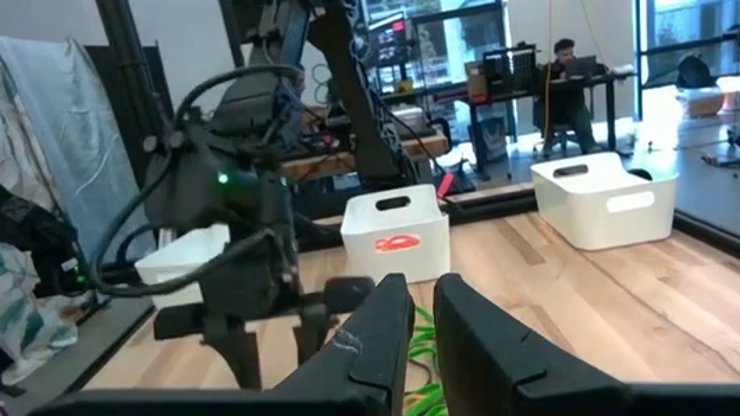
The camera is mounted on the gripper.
Q1. Of point (686, 381) and point (664, 252), which has the smaller depth? Reply in plain English.
A1. Point (686, 381) is closer.

Q2. how far apart point (356, 52) and point (621, 284)
Reply in plain English.
A2. My estimate is 43 cm.

Q3. Let me know the depth of point (651, 22). Reply in plain English.
A3. About 380 cm from the camera.

Q4. does point (356, 52) sit closer to the lens than point (469, 131) does
A4. Yep

Q5. Which lies at the greater depth: point (621, 284) or point (259, 92)? Reply in plain English.
A5. My answer is point (621, 284).

